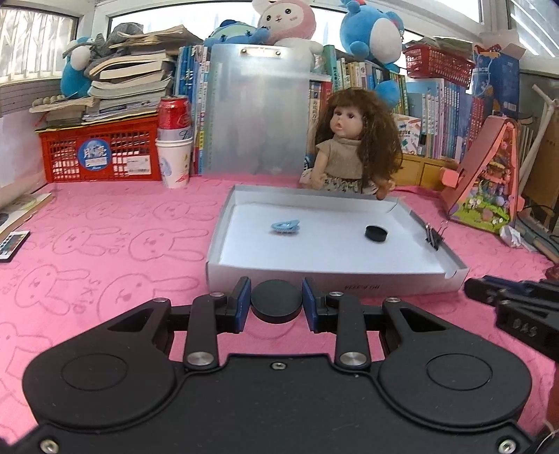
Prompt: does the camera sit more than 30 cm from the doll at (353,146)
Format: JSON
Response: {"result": true}

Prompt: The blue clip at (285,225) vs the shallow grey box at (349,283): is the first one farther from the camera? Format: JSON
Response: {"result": true}

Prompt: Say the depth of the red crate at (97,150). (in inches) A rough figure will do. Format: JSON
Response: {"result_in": 19}

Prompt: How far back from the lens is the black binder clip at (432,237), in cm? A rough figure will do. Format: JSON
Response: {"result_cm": 33}

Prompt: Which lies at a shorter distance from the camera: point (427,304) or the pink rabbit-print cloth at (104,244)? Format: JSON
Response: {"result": "point (427,304)"}

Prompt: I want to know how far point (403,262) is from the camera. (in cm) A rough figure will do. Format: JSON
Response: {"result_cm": 32}

